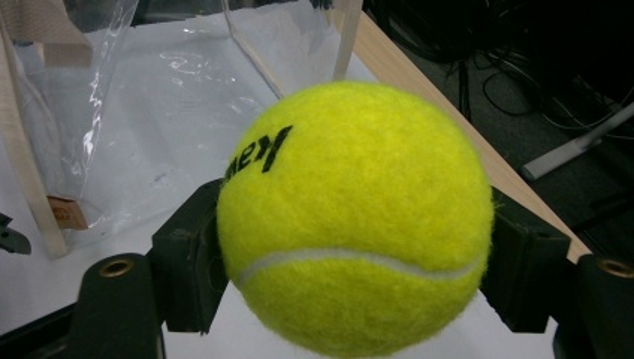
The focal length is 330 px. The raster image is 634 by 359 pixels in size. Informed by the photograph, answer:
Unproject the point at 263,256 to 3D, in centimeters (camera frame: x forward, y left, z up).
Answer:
(6.2, 1.0, -1.5)

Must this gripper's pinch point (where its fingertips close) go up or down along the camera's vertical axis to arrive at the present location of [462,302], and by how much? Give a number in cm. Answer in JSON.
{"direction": "down", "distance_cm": 1.8}

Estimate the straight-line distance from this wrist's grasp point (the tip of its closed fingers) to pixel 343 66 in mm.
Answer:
175

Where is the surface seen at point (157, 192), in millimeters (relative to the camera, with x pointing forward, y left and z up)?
(288, 141, -12)

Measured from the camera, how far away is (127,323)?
5.1 cm

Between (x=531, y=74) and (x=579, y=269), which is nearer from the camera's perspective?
(x=579, y=269)

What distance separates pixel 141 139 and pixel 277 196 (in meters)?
0.301

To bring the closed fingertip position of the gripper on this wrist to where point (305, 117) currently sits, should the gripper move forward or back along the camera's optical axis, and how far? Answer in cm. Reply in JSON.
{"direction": "back", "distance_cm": 4.5}

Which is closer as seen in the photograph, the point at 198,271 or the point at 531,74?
the point at 198,271

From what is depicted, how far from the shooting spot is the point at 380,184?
57 millimetres

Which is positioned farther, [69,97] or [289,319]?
[69,97]

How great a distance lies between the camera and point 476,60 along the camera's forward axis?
1.582 metres

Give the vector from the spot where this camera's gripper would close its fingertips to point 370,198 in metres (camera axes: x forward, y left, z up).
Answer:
(-0.056, 0.000, 0.003)

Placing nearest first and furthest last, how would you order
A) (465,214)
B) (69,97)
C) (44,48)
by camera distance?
(465,214) < (44,48) < (69,97)

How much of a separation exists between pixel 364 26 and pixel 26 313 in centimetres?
51.8

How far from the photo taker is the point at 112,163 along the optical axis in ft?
0.963

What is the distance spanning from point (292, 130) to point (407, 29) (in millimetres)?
1689

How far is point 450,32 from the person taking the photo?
4.739 feet

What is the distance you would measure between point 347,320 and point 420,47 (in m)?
1.681

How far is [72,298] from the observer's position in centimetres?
23.5

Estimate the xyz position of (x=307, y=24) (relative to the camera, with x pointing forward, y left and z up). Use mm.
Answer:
(275, 8, 131)

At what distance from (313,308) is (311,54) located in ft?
0.862

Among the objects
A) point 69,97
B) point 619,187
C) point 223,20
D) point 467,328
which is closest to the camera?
point 69,97

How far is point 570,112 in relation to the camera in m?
1.482

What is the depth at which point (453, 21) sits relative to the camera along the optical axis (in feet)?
4.607

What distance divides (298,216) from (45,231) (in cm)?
25.1

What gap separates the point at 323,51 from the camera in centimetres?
26.5
